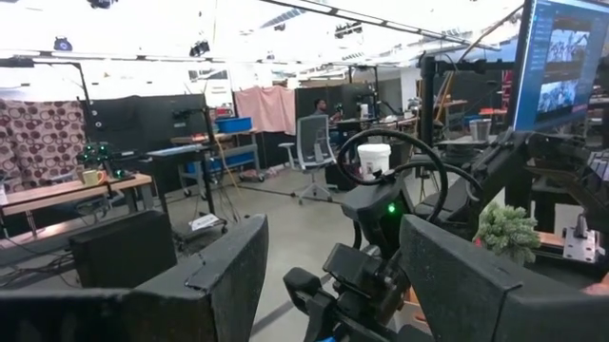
Which object has the greater depth, point 265,64 or point 105,158?
Answer: Point 265,64
Which object has the greater depth, point 178,104 or point 271,19?
Answer: Point 271,19
Which object has the greater depth, point 468,142 or point 20,28?
Answer: Point 20,28
Along the viewing direction, how far away is point 343,225?
Answer: About 10.7 ft
